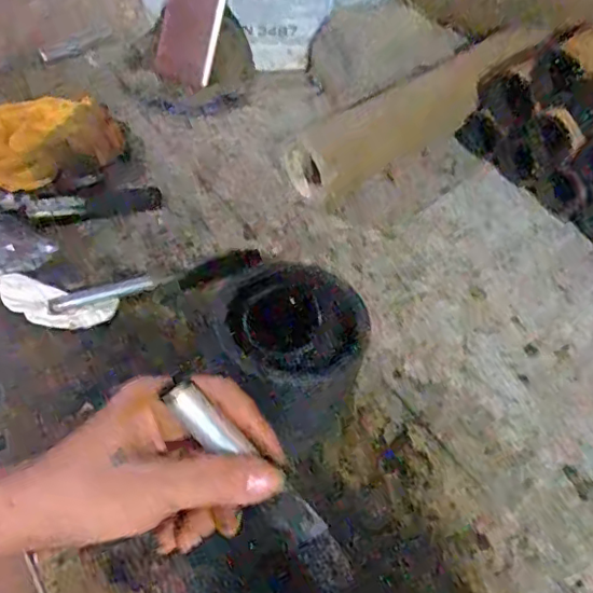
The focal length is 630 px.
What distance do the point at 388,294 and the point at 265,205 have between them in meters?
0.15

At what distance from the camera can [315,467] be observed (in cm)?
43.1

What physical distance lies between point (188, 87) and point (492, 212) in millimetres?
367

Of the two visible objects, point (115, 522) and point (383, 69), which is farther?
point (383, 69)

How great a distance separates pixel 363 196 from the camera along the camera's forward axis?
64.5cm

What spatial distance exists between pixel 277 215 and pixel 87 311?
8.42 inches

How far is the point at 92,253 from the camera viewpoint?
560 millimetres

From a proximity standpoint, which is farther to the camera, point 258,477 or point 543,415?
point 543,415

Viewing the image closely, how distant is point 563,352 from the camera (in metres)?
0.55

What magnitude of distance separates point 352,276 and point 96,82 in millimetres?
421

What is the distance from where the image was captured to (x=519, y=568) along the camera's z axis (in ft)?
1.38

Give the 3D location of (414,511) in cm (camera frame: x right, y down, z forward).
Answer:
(8.0, 14.7, 43.5)

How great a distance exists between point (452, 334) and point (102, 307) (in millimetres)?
297

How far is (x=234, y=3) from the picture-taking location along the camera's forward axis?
71.4 cm

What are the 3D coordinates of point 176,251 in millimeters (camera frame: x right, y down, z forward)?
(-111, -41, 569)

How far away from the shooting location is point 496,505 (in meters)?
0.45

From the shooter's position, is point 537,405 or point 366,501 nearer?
point 366,501

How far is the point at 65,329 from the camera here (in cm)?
49.7

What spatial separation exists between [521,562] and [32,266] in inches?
17.50

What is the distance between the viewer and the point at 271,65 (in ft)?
2.54

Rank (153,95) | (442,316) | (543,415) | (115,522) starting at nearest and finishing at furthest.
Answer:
(115,522) → (543,415) → (442,316) → (153,95)

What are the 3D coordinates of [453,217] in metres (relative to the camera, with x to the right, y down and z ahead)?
(0.156, -0.079, 0.651)

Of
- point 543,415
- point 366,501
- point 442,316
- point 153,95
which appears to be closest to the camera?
point 366,501
